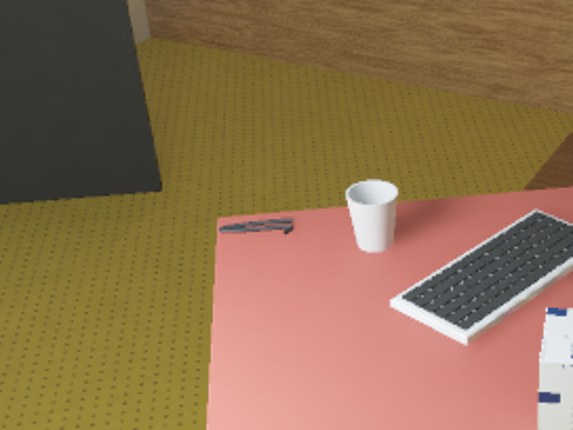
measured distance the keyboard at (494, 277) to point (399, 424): 0.29m
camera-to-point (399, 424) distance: 1.26m
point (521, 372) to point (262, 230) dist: 0.49m
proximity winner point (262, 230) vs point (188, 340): Point (262, 230)
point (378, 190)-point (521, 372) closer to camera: Point (521, 372)
